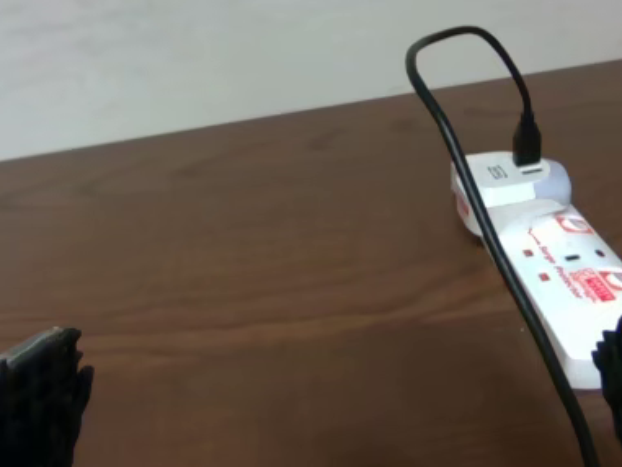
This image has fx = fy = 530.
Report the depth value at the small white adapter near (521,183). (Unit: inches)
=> 13.1 inches.
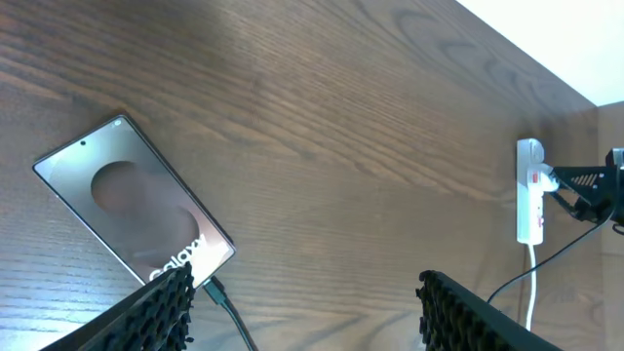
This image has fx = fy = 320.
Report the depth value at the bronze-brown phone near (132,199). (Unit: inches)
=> 10.7 inches.
